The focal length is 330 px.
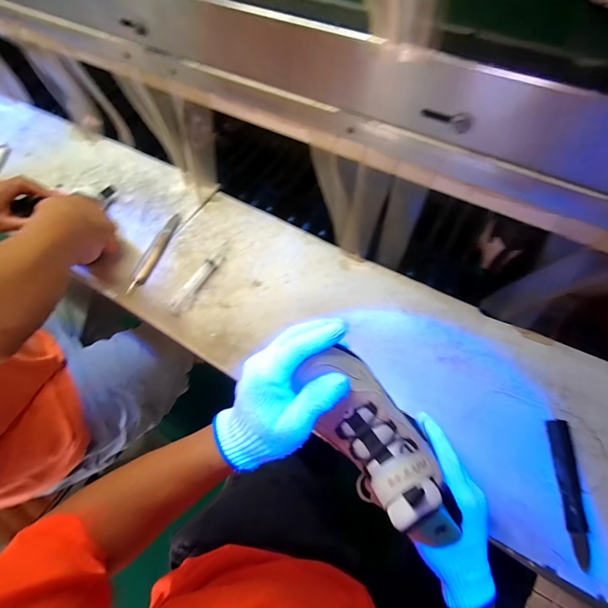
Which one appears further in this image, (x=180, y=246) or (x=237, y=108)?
(x=180, y=246)

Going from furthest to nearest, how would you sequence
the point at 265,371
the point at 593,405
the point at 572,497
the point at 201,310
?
the point at 201,310, the point at 593,405, the point at 572,497, the point at 265,371

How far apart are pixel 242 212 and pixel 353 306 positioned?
1.025 feet

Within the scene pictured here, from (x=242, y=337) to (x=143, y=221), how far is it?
14.43 inches

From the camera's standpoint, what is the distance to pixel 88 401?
68.2 cm

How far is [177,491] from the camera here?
0.343m

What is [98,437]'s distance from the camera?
700 millimetres

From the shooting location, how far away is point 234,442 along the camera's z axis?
0.329m

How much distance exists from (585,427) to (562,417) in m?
0.035

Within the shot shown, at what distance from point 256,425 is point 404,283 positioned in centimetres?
37.0

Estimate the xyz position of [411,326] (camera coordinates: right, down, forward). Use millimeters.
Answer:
(176, 37, 520)

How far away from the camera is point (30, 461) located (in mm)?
591

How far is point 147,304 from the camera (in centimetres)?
61.0

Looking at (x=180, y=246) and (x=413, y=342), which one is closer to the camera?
(x=413, y=342)

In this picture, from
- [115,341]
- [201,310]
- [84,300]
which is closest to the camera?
[201,310]

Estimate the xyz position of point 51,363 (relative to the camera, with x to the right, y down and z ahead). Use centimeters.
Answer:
(-46.7, 11.2, 65.1)

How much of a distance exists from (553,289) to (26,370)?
827 millimetres

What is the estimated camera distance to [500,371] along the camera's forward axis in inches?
18.33

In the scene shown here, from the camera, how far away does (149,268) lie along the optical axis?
25.35 inches

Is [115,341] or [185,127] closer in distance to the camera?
[185,127]

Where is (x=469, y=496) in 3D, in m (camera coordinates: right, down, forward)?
(0.181, 0.208, 0.334)

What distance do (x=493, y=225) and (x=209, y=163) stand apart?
0.537m

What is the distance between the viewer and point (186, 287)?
1.989 ft
